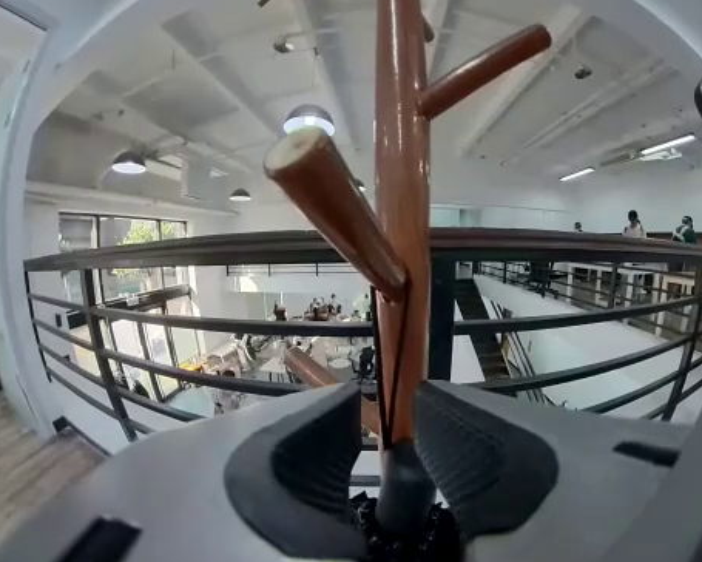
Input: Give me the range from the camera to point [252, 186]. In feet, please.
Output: 19.2
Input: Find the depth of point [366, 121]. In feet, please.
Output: 14.0
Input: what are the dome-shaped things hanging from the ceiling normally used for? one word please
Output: lighting
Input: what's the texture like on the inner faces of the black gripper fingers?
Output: they're ridged, with rows of small grooves.
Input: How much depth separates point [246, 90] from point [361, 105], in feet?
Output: 2.3
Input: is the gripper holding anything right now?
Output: it doesn't look like it's gripping anything, though its open jaws are right by a brown wooden post.
